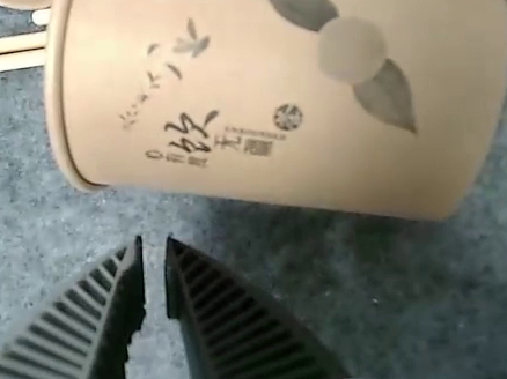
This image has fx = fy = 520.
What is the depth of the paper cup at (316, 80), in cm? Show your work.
Physical span ≈ 8.1 cm
Edges: (47, 33), (499, 113)
Span in pixels = √((499 - 47)² + (113 - 33)²) = 459 px
Depth = focal length · physical span / span in pixels = 520 · 8.1 / 459 = 9.2 cm
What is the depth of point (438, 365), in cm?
12.7
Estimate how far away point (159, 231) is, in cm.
15.3
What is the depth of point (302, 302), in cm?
13.9
